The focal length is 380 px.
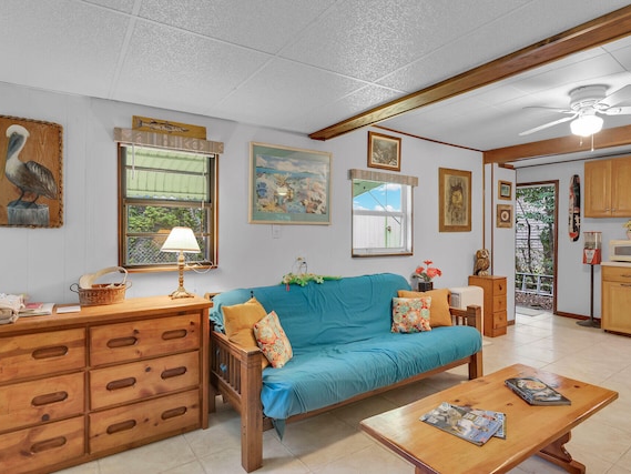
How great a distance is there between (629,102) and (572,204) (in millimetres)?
3026

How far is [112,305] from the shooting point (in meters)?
2.58

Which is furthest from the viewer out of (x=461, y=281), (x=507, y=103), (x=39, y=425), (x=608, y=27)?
(x=461, y=281)

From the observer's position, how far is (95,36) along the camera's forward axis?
74.3 inches

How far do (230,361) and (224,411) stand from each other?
2.00 feet

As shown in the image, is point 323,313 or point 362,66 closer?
point 362,66

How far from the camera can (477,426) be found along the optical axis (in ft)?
5.81

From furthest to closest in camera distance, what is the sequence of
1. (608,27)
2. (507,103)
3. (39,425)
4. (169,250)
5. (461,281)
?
(461,281)
(507,103)
(169,250)
(39,425)
(608,27)

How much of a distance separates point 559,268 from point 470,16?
569cm

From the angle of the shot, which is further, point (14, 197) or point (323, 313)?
point (323, 313)

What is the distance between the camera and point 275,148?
3515mm

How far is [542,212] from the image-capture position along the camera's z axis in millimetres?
6512

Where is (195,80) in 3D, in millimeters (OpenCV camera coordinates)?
(-757, -992, 2441)

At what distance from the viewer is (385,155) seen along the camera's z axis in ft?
13.9

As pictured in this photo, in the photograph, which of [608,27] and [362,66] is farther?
[362,66]

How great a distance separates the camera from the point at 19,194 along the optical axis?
258cm

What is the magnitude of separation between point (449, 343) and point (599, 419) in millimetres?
1138

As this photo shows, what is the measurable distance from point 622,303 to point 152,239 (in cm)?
567

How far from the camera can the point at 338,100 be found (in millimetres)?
2795

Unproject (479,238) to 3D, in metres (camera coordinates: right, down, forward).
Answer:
(2.31, 0.02, 5.29)

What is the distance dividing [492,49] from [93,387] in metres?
3.00

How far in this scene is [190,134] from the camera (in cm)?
313

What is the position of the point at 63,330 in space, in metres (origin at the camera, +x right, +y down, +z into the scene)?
(-1.45, 0.54, 2.25)
